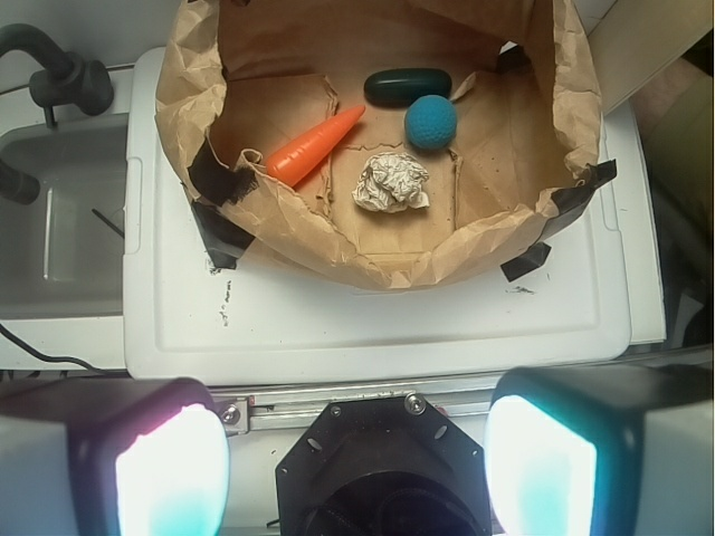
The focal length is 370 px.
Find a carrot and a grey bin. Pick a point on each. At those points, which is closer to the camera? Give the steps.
Carrot: at (315, 147), depth ≈ 27.5 cm
Grey bin: at (56, 222), depth ≈ 37.2 cm
Compare the depths: 27.5 < 37.2
Closer to the camera: carrot
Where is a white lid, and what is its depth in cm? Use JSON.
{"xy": [370, 324], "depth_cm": 28.0}
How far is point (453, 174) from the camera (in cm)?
29.3
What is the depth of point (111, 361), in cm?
29.8
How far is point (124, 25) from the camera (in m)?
0.285
